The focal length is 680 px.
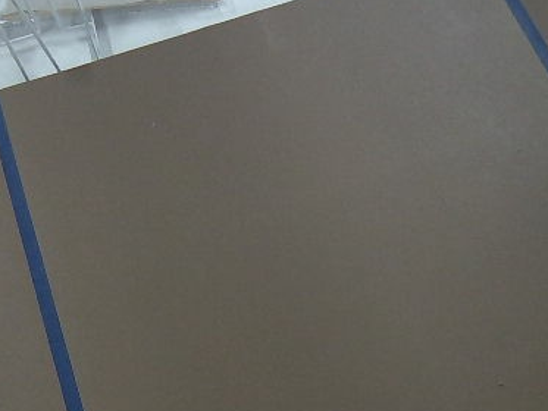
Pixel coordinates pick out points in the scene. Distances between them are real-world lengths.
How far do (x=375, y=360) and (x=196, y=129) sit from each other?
0.21 m

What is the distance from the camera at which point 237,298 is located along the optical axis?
17.83 inches

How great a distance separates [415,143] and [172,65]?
18.9cm

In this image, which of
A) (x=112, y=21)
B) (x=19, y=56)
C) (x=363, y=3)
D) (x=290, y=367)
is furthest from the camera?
(x=112, y=21)

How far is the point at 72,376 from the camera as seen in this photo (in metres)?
0.43

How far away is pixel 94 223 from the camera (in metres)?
0.47

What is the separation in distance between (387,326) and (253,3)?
0.35m

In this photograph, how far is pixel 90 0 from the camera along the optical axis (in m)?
0.64

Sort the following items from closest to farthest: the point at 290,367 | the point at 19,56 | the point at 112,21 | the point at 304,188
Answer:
the point at 290,367
the point at 304,188
the point at 19,56
the point at 112,21

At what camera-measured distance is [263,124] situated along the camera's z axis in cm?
50.4

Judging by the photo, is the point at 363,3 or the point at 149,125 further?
the point at 363,3

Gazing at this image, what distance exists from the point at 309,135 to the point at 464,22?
0.513 ft

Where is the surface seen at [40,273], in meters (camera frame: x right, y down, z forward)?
(-0.159, 0.046, 0.457)

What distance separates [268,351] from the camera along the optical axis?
1.443 ft

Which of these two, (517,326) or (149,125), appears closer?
(517,326)

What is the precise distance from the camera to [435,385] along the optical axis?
1.425 ft

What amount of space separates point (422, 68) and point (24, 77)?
319 millimetres

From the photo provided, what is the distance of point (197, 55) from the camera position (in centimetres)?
52.6

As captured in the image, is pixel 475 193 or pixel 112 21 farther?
pixel 112 21

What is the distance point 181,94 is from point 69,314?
0.594 feet

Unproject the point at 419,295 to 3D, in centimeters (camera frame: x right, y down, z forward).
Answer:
(9.7, 6.0, 45.7)

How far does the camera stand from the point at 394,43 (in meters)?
0.53

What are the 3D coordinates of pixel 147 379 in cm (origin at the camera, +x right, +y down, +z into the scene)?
(-8.1, 11.2, 43.1)
